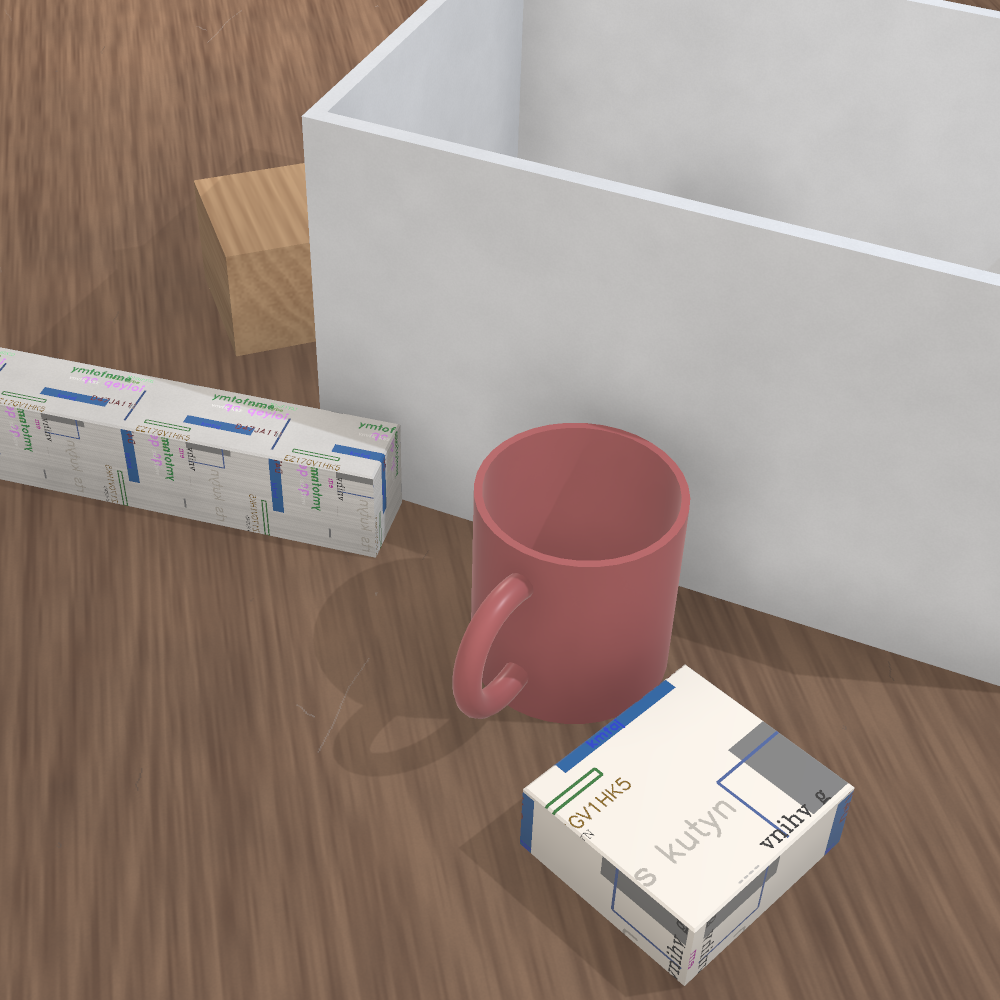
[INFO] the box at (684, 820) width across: 80 mm
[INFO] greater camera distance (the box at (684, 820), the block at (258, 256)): The block
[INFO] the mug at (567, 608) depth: 543 mm
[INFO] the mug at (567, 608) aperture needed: 73 mm
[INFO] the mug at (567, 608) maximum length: 110 mm
